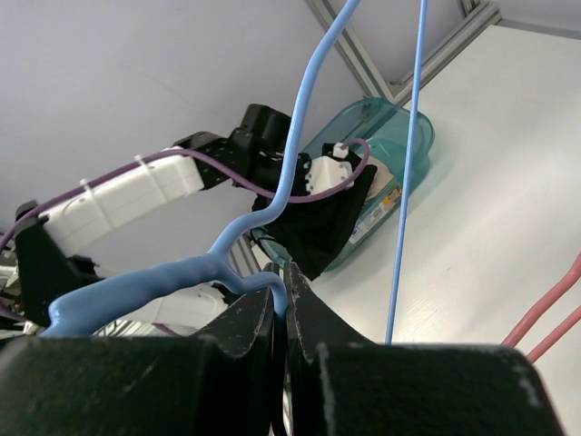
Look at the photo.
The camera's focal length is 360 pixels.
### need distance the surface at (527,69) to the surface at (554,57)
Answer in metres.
0.039

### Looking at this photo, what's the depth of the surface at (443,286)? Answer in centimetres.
52.1

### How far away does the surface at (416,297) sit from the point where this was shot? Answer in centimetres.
53.7

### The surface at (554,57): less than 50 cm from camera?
Nope.

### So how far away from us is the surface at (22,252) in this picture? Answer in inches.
14.1

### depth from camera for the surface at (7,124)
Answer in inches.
22.9

